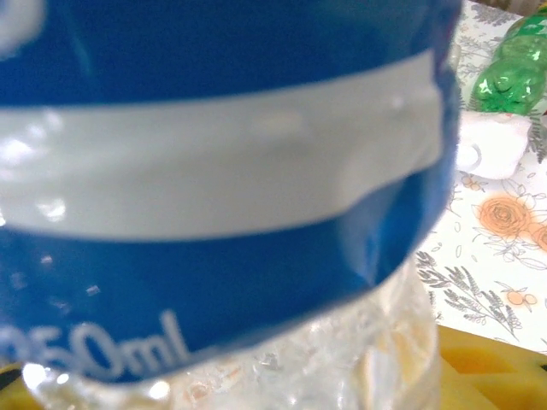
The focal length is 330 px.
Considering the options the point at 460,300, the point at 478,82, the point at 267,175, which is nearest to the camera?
the point at 267,175

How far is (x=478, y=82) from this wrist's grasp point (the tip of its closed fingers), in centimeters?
37.4

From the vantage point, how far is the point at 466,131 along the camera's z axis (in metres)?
0.312

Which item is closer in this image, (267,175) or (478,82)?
(267,175)

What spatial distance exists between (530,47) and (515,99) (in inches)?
2.23

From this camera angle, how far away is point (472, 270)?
29.5 centimetres

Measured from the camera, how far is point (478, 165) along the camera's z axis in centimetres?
30.3

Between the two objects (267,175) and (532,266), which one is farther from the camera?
(532,266)

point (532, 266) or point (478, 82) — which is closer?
point (532, 266)

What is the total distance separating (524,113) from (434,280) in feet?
0.646

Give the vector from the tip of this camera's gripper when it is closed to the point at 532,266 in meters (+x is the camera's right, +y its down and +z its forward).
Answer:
(0.222, 0.018, 0.193)

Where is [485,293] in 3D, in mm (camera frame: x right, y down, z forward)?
(180, 76, 284)

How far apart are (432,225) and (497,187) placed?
81 mm

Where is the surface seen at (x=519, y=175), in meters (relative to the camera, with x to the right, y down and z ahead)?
(0.242, -0.029, 0.328)

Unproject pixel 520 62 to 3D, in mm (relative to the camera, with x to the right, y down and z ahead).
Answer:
(244, -142, 329)

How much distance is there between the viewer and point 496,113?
31.5 cm

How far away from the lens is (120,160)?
102mm

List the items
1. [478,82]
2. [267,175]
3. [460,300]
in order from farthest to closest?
1. [478,82]
2. [460,300]
3. [267,175]

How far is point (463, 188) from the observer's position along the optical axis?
1.095 feet

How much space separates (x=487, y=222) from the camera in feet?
1.025

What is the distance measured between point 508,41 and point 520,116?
105 millimetres

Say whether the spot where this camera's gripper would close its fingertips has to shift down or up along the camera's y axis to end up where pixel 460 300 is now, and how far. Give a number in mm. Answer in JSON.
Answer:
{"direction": "down", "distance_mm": 47}

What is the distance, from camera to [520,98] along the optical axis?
0.324 meters

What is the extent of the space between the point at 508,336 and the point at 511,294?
36mm

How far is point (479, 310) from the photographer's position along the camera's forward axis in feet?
0.913

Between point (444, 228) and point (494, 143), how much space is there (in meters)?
0.088
